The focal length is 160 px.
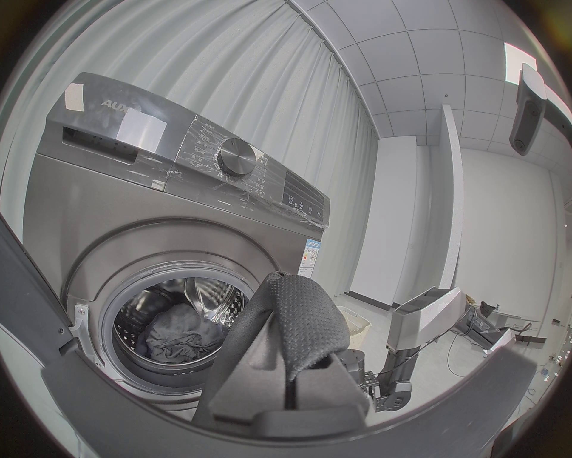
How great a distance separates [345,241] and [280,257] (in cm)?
168.4

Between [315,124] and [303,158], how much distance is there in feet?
1.205

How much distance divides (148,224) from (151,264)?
0.187 feet

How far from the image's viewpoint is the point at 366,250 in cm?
225.7

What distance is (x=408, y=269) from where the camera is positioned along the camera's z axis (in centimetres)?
190.2

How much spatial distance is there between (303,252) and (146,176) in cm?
33.7

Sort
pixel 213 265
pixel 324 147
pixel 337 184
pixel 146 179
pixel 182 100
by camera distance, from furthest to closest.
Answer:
1. pixel 337 184
2. pixel 324 147
3. pixel 182 100
4. pixel 213 265
5. pixel 146 179

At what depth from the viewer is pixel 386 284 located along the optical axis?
1.960 meters

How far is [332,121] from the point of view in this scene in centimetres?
131.9

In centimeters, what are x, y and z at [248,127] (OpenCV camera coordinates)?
(-21.6, -58.6, 78.5)

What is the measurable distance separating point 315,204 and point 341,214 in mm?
1394

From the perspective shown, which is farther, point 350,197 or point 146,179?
point 350,197

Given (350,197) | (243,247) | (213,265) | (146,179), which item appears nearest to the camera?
(146,179)

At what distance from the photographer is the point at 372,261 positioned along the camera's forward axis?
2158 mm

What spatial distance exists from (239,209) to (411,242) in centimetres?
261.8

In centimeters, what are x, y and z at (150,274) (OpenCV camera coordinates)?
(-18.7, 6.3, 16.7)

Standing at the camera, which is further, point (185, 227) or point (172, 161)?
point (185, 227)

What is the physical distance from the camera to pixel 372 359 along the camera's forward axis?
0.814m

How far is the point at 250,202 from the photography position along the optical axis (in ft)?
0.828

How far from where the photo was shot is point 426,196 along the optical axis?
1884 millimetres

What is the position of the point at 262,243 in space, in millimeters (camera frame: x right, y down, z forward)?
(-44, 27, 288)

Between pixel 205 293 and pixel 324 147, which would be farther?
pixel 324 147

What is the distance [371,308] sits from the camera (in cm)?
188.4
